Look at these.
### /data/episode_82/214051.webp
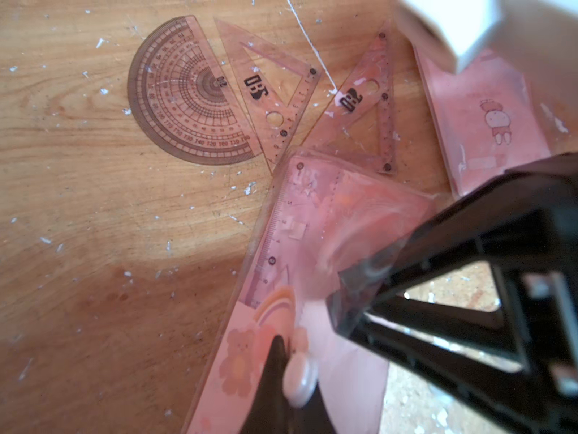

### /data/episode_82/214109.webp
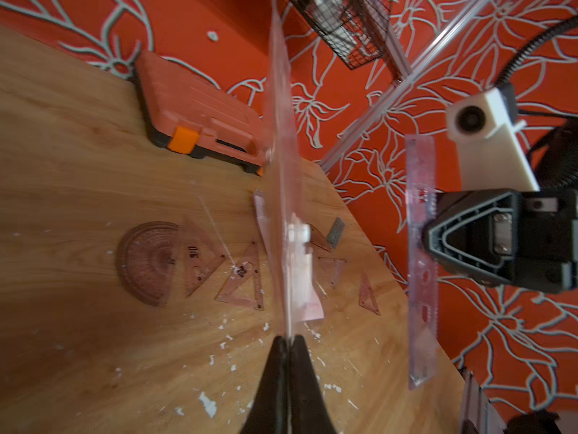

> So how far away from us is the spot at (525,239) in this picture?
Maybe 17.8 centimetres.
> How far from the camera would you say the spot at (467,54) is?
The spot at (467,54) sits about 70.6 centimetres away.
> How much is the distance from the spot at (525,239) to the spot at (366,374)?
~28.9 centimetres
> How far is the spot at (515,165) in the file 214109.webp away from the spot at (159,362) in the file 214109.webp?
My estimate is 32.2 centimetres.
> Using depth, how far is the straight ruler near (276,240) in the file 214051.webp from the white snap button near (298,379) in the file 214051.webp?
It comes to 7.0 centimetres.
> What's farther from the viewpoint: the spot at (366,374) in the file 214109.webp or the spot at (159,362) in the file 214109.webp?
The spot at (366,374) in the file 214109.webp is more distant.
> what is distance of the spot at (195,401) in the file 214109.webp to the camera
20.8 centimetres from the camera.
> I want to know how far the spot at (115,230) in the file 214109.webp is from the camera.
It's 24.8 centimetres away.
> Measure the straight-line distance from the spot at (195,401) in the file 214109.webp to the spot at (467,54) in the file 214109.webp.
About 98.3 centimetres apart.
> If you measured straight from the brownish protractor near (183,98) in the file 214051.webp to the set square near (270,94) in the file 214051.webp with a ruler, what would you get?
roughly 5.2 centimetres
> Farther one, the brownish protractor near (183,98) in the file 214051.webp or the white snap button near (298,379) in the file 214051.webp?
I think the brownish protractor.
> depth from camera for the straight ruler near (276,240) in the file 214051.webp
Looks like 13.4 centimetres.
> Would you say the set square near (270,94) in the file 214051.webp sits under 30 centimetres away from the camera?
Yep
